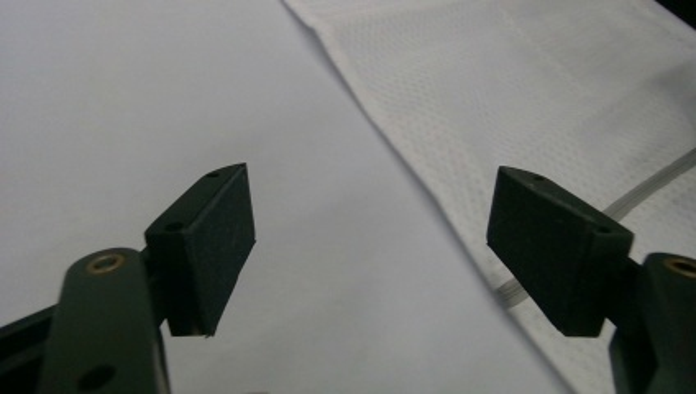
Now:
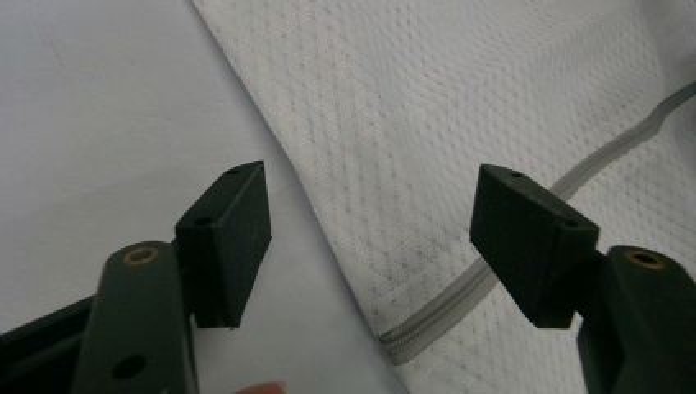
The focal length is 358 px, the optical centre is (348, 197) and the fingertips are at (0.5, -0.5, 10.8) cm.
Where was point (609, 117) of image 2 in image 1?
[648, 159]
